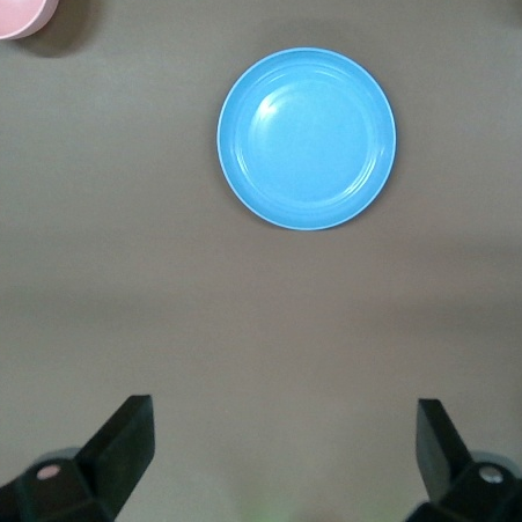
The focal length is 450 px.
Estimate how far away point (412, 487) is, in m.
0.620
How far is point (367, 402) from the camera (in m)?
0.591
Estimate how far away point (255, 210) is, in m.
0.517
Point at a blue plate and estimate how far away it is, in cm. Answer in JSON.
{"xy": [307, 127], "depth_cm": 50.9}
